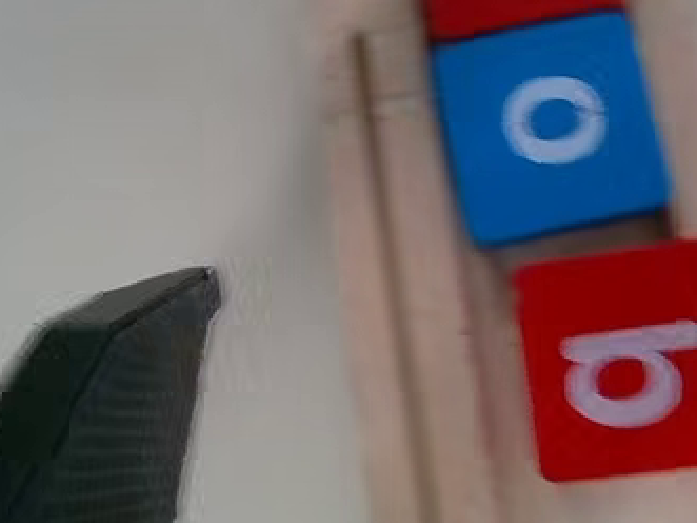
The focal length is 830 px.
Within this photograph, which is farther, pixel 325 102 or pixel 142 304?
pixel 325 102

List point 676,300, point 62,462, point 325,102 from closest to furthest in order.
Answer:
point 62,462
point 676,300
point 325,102

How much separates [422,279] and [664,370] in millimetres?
45

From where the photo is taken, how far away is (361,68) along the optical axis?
0.488ft

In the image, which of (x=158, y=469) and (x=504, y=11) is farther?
(x=504, y=11)

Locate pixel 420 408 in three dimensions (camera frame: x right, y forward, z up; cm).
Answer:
(1.2, 13.6, -2.4)

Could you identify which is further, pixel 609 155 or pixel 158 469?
pixel 609 155

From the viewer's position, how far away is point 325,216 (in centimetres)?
14.5

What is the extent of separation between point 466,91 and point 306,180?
32 mm

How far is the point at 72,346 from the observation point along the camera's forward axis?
7.7cm

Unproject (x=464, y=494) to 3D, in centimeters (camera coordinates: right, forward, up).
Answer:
(1.9, 13.3, -3.7)

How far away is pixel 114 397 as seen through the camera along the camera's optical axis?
0.251 ft

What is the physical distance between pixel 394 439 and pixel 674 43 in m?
0.082

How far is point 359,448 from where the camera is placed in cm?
13.6

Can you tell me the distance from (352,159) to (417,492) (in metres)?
0.057

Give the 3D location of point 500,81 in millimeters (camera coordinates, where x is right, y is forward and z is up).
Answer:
(25, 134, 30)

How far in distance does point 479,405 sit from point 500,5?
66 millimetres

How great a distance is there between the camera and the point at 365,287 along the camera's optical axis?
0.463 ft

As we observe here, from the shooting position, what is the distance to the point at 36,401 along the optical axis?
0.071 m

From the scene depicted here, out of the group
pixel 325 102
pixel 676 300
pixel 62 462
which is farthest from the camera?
pixel 325 102

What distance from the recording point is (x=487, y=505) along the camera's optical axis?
0.132 meters

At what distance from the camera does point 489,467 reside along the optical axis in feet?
0.435
